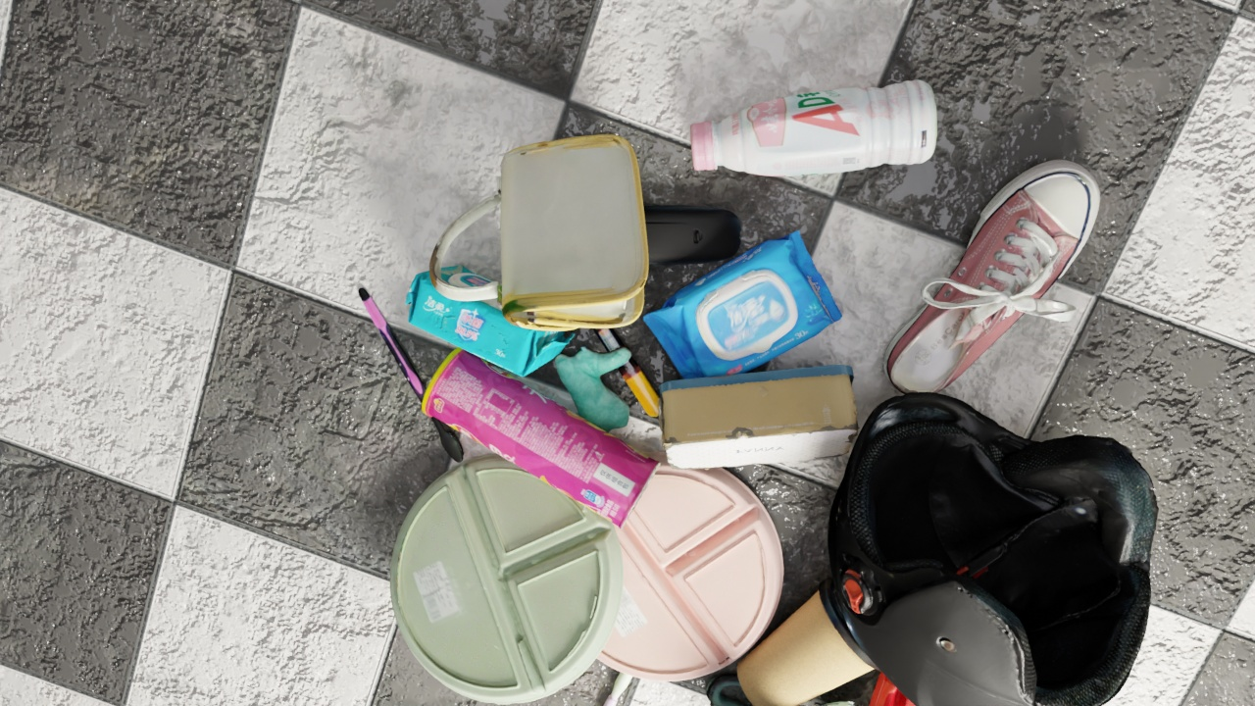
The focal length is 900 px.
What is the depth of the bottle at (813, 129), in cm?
75.4
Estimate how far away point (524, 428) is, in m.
0.775
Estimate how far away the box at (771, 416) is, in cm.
79.1
